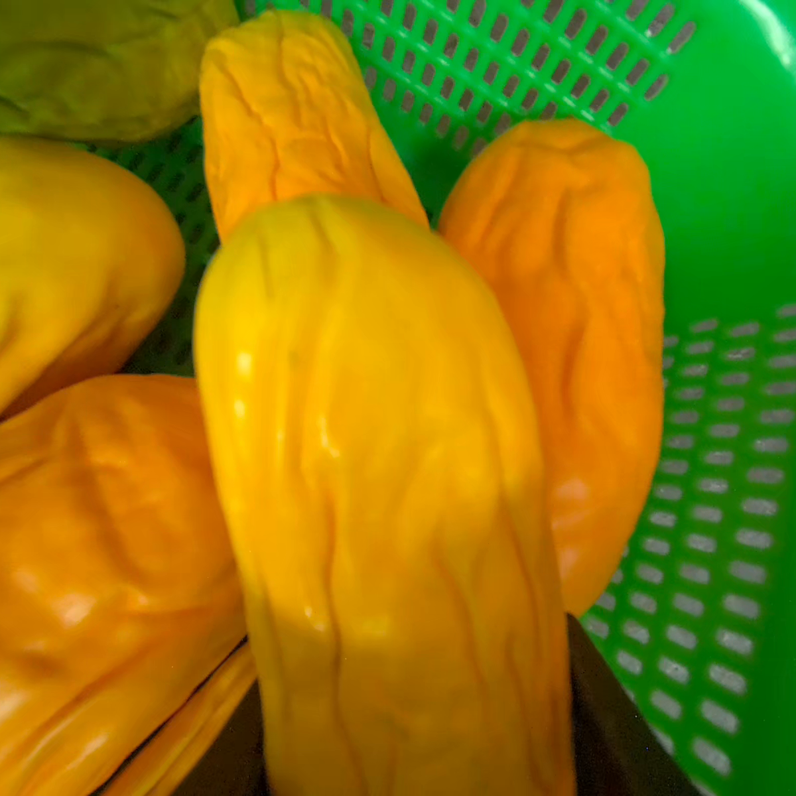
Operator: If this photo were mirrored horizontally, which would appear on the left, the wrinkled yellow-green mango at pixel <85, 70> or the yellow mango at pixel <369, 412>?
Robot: the yellow mango
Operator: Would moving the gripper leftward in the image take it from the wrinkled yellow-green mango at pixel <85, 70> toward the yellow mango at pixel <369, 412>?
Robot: no
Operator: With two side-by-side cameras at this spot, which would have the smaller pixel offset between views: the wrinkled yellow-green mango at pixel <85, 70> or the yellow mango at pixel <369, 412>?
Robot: the wrinkled yellow-green mango
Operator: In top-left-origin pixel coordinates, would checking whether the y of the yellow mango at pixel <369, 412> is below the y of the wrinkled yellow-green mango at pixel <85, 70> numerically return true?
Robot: no
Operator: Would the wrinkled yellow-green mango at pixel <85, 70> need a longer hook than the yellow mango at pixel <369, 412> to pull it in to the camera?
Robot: yes
